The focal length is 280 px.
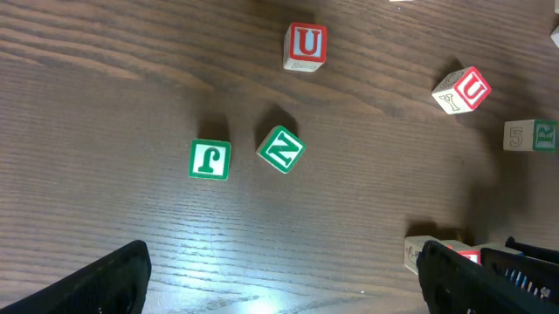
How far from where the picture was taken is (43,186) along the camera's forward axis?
0.229 metres

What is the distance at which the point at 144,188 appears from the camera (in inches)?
9.53

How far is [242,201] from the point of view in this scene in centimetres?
25.6

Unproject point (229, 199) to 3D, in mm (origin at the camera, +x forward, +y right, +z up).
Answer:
(254, -47, -37)

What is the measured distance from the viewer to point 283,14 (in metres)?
0.255

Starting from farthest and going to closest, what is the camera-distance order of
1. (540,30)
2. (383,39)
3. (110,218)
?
(540,30) → (383,39) → (110,218)

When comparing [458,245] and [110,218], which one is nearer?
[110,218]

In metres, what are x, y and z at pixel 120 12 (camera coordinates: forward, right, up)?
(0.233, -0.134, 0.121)

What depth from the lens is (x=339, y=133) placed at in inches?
10.56

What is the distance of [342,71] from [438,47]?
10.5 centimetres

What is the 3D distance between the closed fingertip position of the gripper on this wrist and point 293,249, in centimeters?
17.9

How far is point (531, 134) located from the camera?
0.269 metres

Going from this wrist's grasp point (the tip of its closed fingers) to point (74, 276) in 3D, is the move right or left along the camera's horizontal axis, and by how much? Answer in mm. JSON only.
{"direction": "left", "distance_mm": 50}

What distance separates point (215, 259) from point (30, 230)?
0.151 metres

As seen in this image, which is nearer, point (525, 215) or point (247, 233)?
point (247, 233)

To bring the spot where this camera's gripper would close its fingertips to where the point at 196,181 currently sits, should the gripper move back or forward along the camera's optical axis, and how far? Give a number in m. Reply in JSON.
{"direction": "forward", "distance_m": 0.154}

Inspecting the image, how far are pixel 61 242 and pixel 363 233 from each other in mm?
266

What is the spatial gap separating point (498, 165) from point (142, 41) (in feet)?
1.208

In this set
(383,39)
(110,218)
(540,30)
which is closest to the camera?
(110,218)

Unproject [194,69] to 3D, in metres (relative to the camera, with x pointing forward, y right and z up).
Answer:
(0.245, -0.075, 0.076)

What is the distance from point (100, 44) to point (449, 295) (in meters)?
0.282

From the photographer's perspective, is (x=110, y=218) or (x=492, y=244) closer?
(x=110, y=218)

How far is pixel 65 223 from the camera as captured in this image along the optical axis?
0.233 metres

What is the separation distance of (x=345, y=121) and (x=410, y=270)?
16.7 cm

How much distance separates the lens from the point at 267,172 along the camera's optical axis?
259 millimetres

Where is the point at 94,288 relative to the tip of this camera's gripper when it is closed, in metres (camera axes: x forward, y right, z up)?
(-0.024, -0.046, 0.001)

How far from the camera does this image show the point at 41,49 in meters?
0.225
